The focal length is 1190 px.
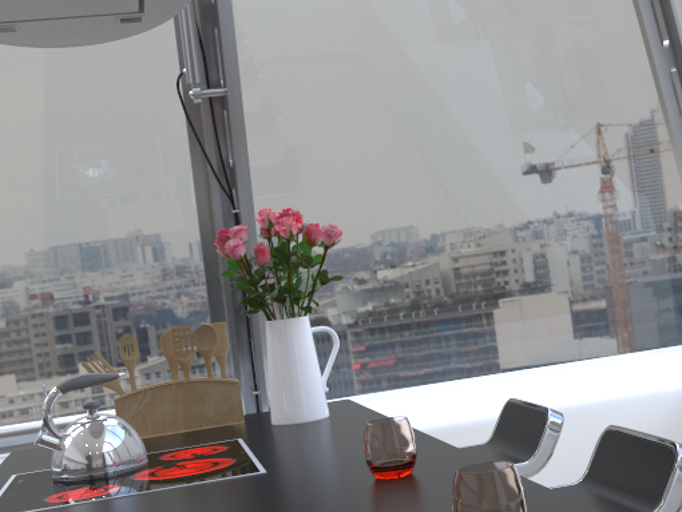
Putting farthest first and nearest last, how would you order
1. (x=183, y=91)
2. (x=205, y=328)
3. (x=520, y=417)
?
1. (x=183, y=91)
2. (x=205, y=328)
3. (x=520, y=417)

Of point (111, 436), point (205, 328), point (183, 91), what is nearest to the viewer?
point (111, 436)

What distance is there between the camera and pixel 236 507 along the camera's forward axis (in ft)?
6.82

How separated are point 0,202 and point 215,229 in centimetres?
79

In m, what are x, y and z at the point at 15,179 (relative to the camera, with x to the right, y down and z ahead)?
(-1.19, -0.28, 4.49)

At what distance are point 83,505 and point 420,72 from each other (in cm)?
275

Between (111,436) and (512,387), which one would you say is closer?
(111,436)

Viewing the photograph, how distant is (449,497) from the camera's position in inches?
74.1

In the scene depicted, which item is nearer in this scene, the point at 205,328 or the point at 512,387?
the point at 205,328

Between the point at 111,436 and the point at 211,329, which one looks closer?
the point at 111,436

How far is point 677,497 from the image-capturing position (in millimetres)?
2047

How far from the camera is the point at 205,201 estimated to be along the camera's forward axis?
182 inches

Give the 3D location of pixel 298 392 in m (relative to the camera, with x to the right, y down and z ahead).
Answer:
(-0.11, 0.37, 3.21)

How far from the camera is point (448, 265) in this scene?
4.89 metres

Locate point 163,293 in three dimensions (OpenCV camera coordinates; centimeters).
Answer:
(-69, 15, 470)

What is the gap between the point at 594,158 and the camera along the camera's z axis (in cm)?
490

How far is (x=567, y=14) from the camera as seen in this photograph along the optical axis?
4.73m

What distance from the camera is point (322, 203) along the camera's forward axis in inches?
186

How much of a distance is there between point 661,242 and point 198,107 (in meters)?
2.05

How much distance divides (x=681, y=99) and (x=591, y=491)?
115 inches

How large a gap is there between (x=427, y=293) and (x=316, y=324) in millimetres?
478

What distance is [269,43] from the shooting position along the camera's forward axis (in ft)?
14.9

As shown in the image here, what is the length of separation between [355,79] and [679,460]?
284 cm
